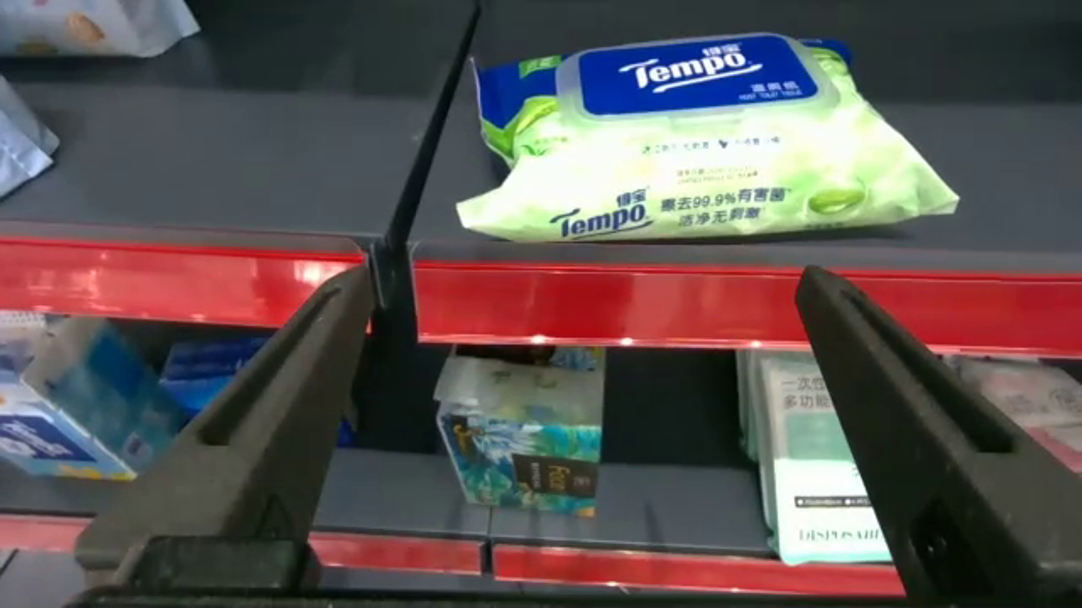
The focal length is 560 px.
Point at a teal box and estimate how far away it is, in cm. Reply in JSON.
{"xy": [519, 411], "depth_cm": 44.6}
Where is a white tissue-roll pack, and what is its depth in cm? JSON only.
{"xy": [132, 27], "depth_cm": 36.8}
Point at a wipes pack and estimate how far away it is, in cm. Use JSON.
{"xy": [715, 135], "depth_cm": 21.8}
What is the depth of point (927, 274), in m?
0.242
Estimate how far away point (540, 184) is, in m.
0.230
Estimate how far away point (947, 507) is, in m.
0.076
